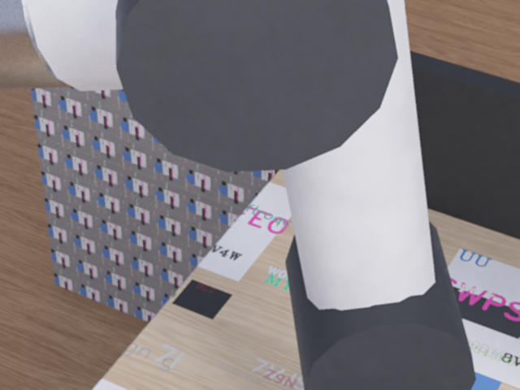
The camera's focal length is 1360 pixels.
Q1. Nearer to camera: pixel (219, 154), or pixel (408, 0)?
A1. Comparing pixel (219, 154) and pixel (408, 0), the smaller distance from the camera belongs to pixel (219, 154).

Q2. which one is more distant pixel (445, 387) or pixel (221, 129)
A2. Comparing pixel (221, 129) and pixel (445, 387), the more distant object is pixel (445, 387).

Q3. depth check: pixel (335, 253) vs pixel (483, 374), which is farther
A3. Of pixel (335, 253) and pixel (483, 374), the one farther from the camera is pixel (483, 374).

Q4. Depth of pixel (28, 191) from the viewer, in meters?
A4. The z-distance from the camera to pixel (28, 191) is 2.335 m.

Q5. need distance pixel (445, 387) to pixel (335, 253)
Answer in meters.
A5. The distance from pixel (445, 387) to pixel (335, 253) is 0.107 m.

